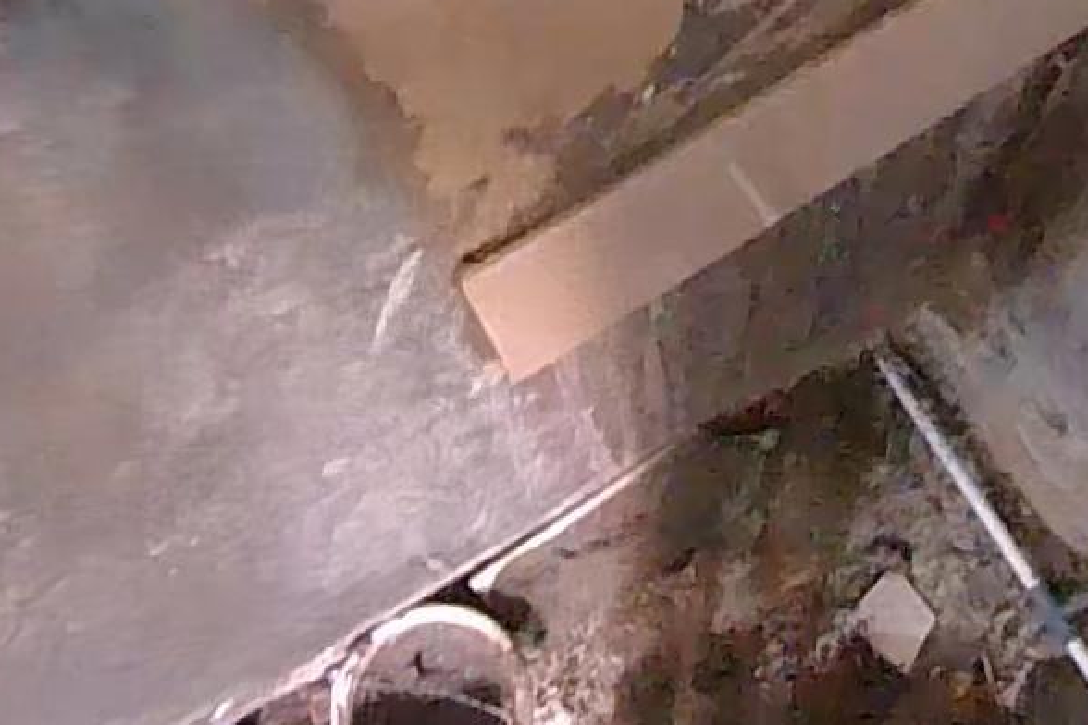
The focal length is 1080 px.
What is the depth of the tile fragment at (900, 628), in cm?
180.4
